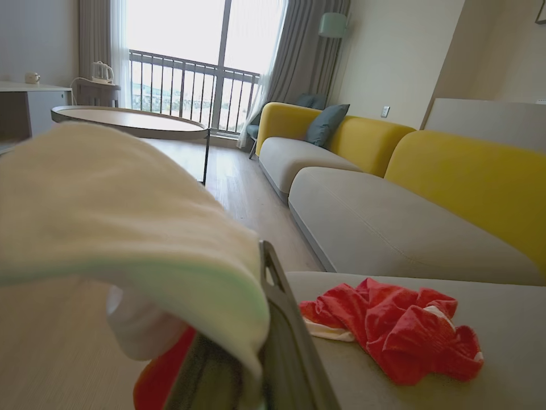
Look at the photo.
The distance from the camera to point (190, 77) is 3.45 metres.
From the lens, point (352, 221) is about 1.02 metres away.
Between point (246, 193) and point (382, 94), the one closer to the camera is point (246, 193).
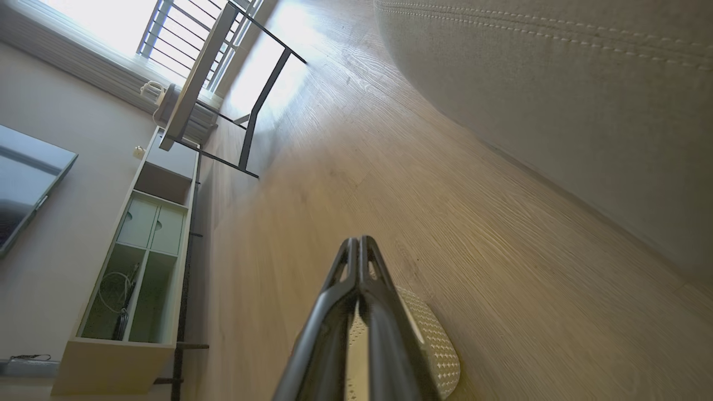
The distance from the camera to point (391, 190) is 0.73 metres.
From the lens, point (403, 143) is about 0.76 metres away.
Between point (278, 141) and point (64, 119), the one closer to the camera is point (278, 141).
